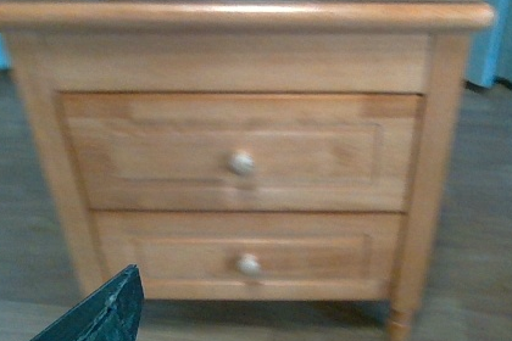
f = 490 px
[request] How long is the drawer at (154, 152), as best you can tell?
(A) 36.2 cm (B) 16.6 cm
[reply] (A)
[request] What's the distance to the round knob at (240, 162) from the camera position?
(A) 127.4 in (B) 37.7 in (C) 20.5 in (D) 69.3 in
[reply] (C)
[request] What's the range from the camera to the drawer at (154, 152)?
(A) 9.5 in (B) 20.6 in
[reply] (B)
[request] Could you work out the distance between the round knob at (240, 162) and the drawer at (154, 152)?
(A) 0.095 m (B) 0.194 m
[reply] (A)
